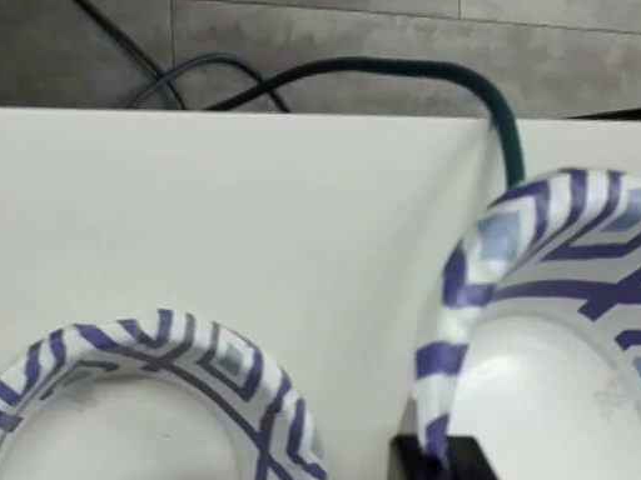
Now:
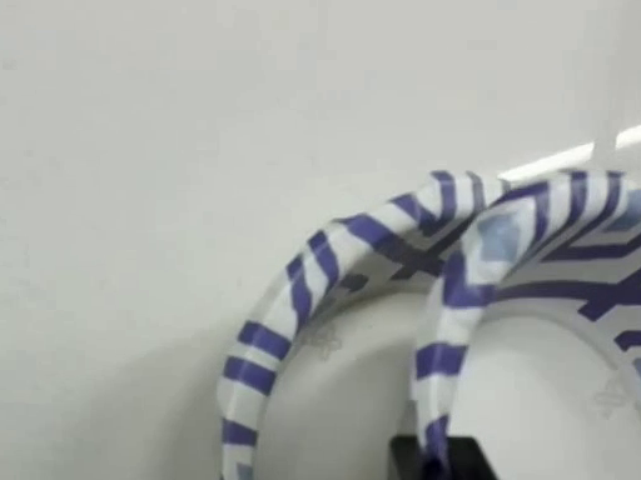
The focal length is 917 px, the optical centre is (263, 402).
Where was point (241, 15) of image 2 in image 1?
[74, 172]
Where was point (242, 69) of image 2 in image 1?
[65, 207]
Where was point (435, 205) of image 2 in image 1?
[146, 333]
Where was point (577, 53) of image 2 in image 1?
[346, 245]
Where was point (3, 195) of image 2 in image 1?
out of view
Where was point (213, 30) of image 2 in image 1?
[50, 178]
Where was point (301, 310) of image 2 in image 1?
[30, 378]
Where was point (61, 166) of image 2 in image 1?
out of view
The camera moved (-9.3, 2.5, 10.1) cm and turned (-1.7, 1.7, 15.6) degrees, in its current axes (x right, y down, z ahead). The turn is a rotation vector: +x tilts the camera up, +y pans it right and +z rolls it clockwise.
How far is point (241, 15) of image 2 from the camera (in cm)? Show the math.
In image 1: (74, 172)
Lens distortion: small
Without the rotation = (74, 172) rotated by (1.7, -1.7, -15.6) degrees = (-15, 205)
Parallax in x = -15 - 241 = -256 px
Pixels from centre = -15 - 263 = -278 px
Depth = (focal length * move right - pixels from centre * move ahead) / parallax = (917 * (-9.3) - (-278) * 10.1) / (-256) = (-8528.1 - (-2807.8)) / (-256) = -5720.3 / (-256) = 22.3 cm
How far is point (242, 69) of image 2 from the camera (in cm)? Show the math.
In image 1: (65, 207)
Lens distortion: small
Without the rotation = (65, 207) rotated by (1.7, -1.7, -15.6) degrees = (-14, 242)
Parallax in x = -14 - 242 = -256 px
Pixels from centre = -14 - 263 = -277 px
Depth = (focal length * move right - pixels from centre * move ahead) / parallax = (917 * (-9.3) - (-277) * 10.1) / (-256) = (-8528.1 - (-2797.7)) / (-256) = -5730.4 / (-256) = 22.4 cm
